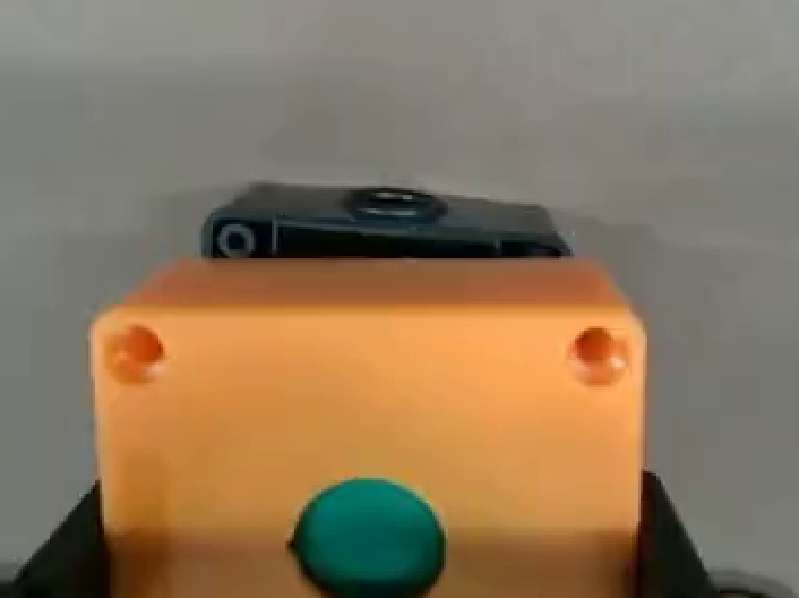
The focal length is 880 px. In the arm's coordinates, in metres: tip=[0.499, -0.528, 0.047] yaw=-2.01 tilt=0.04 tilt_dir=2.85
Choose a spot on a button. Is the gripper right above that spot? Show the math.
Button: at (367, 542)
Where the gripper would land: (387, 492)
Error right in the image ≈ -0.001 m
Error up in the image ≈ 0.007 m, ignoring height (the point only appears below the landing spot because of the viewpoint)
Image right, in the arm's axes = (cos(yaw), sin(yaw)) = (cos(-2.01), sin(-2.01)) = (-0.425, -0.905)
Image up, in the arm's axes = (-sin(yaw), cos(yaw)) = (0.905, -0.425)
Move = error right × image right + error up × image up = -0.001 × (-0.425, -0.905) + 0.007 × (0.905, -0.425) = (0.007, -0.002) m
Target = tip + move = (0.499, -0.528) + (0.007, -0.002) = (0.506, -0.530) m
Length of the move = √(0.007² + (-0.002)²) = 0.007 m
Lined up (within 0.02 m)? 0.007 < 0.02, so yes
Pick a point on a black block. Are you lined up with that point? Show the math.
Black block: at (385, 223)
Where the gripper would land: (387, 492)
Error right in the image ≈ -0.001 m
Error up in the image ≈ 0.044 m
Image right, in the arm's axes = (cos(yaw), sin(yaw)) = (cos(-2.01), sin(-2.01)) = (-0.425, -0.905)
Image up, in the arm's axes = (-sin(yaw), cos(yaw)) = (0.905, -0.425)
Move = error right × image right + error up × image up = -0.001 × (-0.425, -0.905) + 0.044 × (0.905, -0.425) = (0.040, -0.018) m
Target = tip + move = (0.499, -0.528) + (0.040, -0.018) = (0.539, -0.546) m
Length of the move = √(0.040² + (-0.018)²) = 0.044 m
Lined up (within 0.02 m)? 0.044 ≥ 0.02, so no
